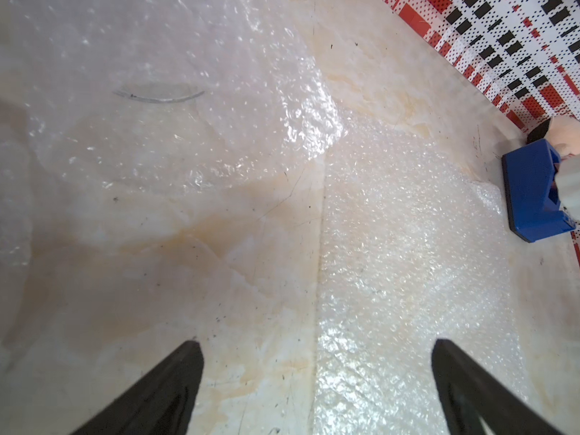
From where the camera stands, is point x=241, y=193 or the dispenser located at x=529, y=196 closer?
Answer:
Going with point x=241, y=193.
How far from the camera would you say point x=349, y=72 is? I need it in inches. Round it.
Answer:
11 inches or so.
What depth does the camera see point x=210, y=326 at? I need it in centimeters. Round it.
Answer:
Somewhere near 16 centimeters.
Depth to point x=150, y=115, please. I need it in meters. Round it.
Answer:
Somewhere near 0.17 meters.
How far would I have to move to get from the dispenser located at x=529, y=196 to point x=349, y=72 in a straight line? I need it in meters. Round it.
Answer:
About 0.35 meters apart.
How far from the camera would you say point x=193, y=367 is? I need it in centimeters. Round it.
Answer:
The camera is 10 centimeters from point x=193, y=367.
